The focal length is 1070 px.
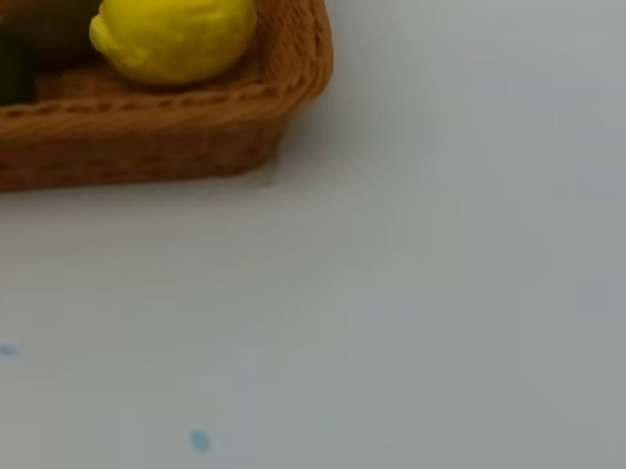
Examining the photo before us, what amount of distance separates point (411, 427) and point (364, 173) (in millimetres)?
161

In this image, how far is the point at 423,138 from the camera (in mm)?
578

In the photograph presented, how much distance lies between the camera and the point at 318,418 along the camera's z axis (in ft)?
1.471

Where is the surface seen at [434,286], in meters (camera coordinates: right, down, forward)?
(0.057, 0.024, 0.501)

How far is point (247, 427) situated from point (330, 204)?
0.141 m

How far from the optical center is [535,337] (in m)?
0.477

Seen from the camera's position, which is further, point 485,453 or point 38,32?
point 38,32

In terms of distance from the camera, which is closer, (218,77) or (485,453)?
(485,453)

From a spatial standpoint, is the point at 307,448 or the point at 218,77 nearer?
the point at 307,448

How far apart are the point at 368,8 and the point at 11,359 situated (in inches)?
12.54

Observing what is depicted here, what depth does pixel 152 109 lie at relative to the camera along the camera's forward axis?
1.615 feet

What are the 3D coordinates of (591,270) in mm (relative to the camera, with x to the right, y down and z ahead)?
(132, 17, 505)

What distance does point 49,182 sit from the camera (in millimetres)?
544

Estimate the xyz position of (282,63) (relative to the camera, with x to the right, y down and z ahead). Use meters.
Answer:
(-0.016, -0.089, 0.565)

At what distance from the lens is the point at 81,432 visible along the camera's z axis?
447mm

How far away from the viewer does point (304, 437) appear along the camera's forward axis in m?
0.441

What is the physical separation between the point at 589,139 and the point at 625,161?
0.023 m

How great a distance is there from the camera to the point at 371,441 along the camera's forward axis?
439 mm

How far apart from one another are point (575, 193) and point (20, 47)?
0.291m

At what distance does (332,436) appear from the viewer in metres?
0.442

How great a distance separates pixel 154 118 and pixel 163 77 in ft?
0.279
